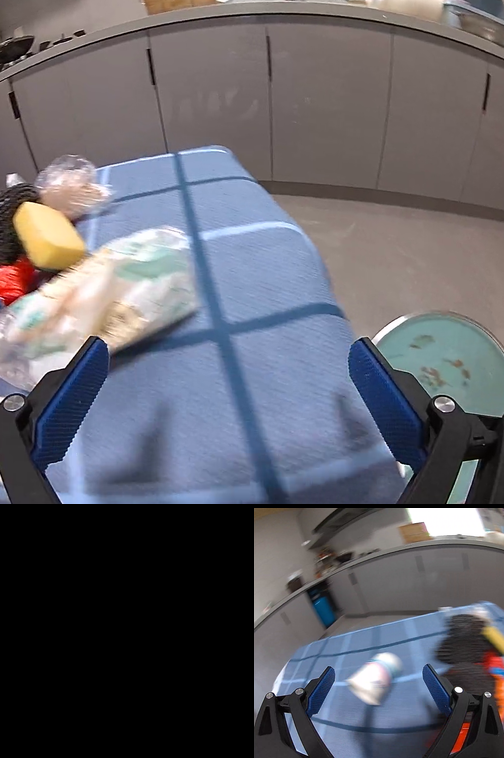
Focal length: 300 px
- Is the grey floor at (424, 248) less than 500 mm from the camera?
(A) No (B) Yes
- A
- Is the round teal bin at (448, 367) less than 800 mm from the camera?
(A) No (B) Yes
- B
- Is the yellow sponge at (47, 234) less than 400 mm from the camera?
(A) Yes (B) No
- A
- Is pixel (424, 232) less than 2000 mm from the camera?
(A) No (B) Yes
- B
- Is the wok at (12, 48) less than 500 mm from the camera?
(A) No (B) Yes
- A
- Is pixel (53, 101) less than 2000 mm from the camera?
(A) No (B) Yes
- B
- What's the distance to pixel (180, 206) from the camera position?
(A) 32 mm (B) 149 mm (C) 318 mm (D) 69 mm
- C
